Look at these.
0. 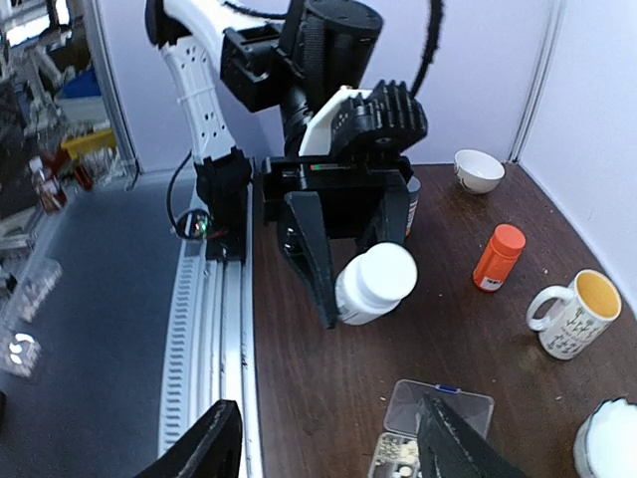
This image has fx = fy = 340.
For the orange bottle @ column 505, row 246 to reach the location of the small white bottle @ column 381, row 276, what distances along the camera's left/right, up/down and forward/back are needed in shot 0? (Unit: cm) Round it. 24 centimetres to the left / 0 centimetres down / 29 centimetres back
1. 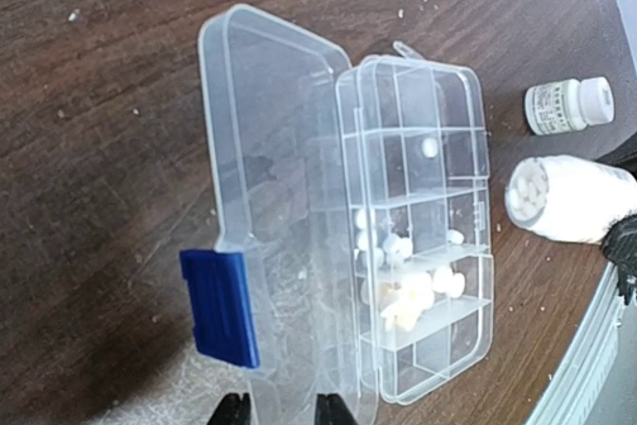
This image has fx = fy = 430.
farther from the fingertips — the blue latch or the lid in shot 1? The lid
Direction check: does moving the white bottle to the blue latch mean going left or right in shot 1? Left
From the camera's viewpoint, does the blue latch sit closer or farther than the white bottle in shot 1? Closer
